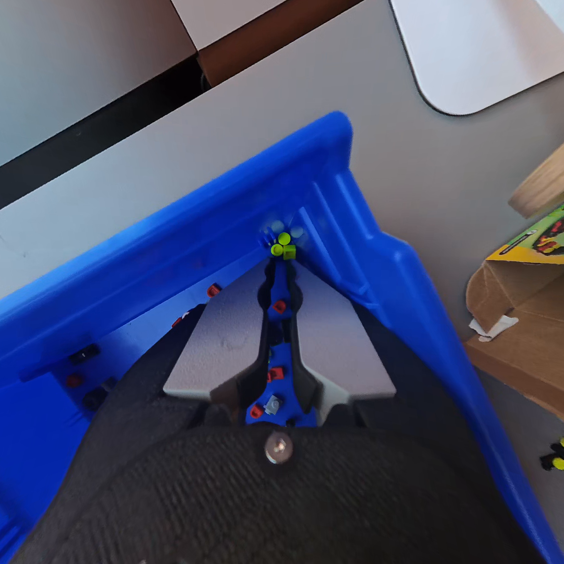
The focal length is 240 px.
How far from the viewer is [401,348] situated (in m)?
0.077

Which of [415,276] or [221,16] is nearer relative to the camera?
[415,276]

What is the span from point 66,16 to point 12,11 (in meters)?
0.029

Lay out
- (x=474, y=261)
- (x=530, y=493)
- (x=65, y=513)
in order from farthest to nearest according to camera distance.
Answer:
(x=474, y=261)
(x=530, y=493)
(x=65, y=513)

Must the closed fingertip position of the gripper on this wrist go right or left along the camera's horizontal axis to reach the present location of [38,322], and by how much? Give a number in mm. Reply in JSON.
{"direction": "left", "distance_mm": 78}

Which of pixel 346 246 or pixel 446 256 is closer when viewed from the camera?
pixel 346 246

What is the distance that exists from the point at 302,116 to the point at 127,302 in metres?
0.144

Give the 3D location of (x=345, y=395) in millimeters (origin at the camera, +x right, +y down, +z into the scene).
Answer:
(17, 30, 64)

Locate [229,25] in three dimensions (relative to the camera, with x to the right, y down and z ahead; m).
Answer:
(-0.031, -0.150, 0.139)

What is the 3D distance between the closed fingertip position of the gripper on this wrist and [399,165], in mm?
97

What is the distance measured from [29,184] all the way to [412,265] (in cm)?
21.7

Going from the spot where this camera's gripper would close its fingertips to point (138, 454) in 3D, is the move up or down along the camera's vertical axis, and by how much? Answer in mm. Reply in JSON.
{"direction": "down", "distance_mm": 52}

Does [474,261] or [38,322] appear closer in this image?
[38,322]

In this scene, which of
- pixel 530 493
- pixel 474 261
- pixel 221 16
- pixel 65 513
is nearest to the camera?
pixel 65 513

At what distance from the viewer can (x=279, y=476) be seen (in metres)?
0.046

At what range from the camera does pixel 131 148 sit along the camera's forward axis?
14.5 cm

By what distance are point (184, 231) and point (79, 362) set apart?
0.510 feet

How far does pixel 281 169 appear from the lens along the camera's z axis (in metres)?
0.061

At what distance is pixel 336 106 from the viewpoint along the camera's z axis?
14.7 cm

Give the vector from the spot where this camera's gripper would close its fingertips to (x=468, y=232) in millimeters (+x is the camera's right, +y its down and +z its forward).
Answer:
(126, -18, 8)

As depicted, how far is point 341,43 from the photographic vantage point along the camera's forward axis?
142mm

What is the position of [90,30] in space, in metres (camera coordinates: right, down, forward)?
(-0.110, -0.144, 0.136)

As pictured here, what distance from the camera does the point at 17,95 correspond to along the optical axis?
13.9 cm

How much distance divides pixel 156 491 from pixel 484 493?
2.49 inches

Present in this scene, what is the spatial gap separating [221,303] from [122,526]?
0.064 m

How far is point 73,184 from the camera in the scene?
146 mm

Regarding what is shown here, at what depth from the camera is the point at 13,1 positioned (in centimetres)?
13.2
